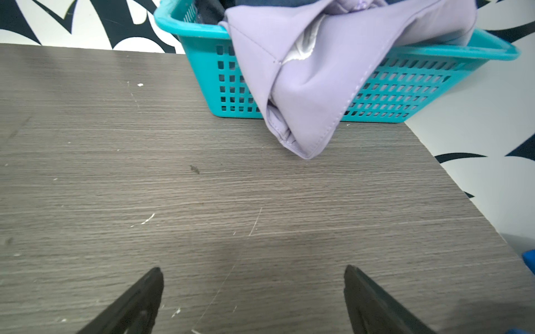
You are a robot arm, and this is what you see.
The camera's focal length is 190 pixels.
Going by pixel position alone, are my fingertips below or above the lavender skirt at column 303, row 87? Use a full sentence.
In the photo, the fingertips are below the lavender skirt at column 303, row 87.

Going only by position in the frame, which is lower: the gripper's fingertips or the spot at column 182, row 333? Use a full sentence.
In the frame, the spot at column 182, row 333 appears lower than the gripper's fingertips.

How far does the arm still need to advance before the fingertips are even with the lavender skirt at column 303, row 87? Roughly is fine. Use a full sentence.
Looking down the gripper's axis, the fingertips are behind the lavender skirt at column 303, row 87 by 8 cm.

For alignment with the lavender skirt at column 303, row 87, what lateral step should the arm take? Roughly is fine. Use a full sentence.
Measured left/right from the fingertips, the lavender skirt at column 303, row 87 sits 3 cm right.

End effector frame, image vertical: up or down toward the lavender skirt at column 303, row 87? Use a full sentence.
To aim directly at the lavender skirt at column 303, row 87, the end effector must shift, in its own camera frame, up.

